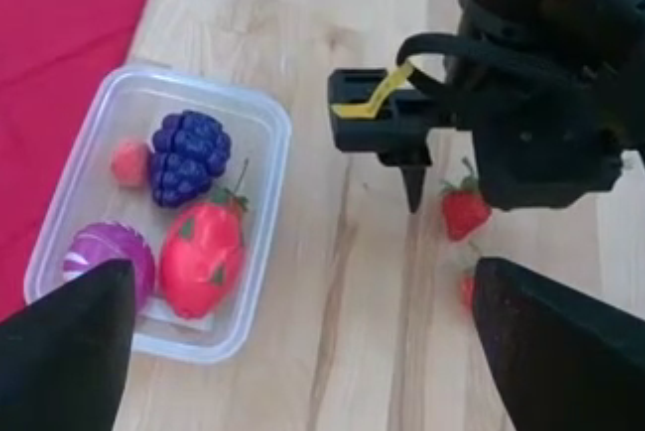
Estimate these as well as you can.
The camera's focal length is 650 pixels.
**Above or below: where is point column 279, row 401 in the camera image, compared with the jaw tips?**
below

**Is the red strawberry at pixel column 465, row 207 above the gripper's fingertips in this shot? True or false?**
true

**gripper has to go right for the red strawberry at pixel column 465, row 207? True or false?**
true

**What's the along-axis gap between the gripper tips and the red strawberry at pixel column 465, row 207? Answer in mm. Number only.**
298

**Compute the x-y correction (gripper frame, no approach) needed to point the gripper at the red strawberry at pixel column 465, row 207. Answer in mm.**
130 right and 106 down

